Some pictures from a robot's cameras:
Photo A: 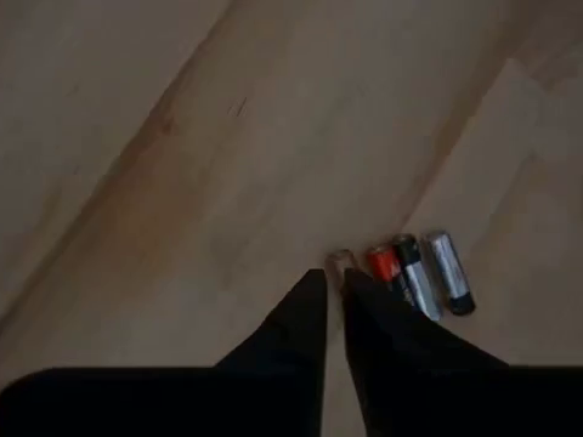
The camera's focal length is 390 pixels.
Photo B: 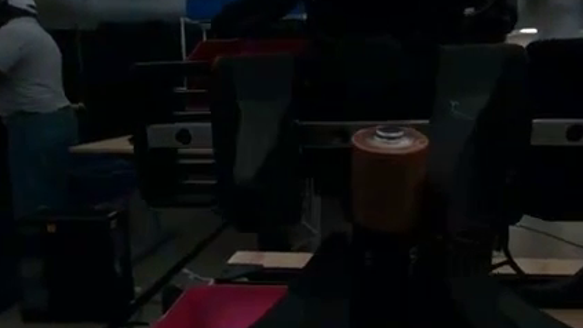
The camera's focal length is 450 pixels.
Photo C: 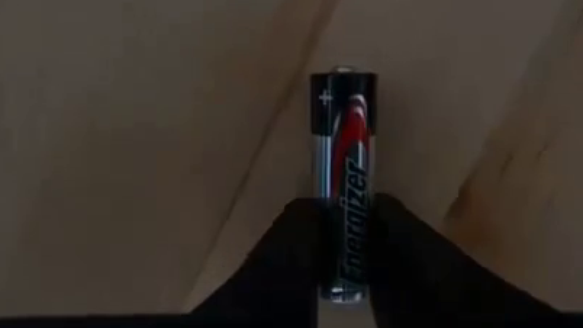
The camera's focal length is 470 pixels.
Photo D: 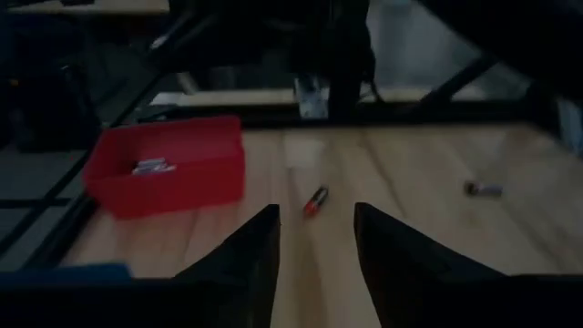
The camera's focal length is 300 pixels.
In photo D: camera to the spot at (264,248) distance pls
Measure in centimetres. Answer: 7.1
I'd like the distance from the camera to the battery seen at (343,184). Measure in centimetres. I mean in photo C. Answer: 9.5
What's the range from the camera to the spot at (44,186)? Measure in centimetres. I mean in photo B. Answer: 258.4
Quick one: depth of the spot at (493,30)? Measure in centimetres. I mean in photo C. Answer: 10.5
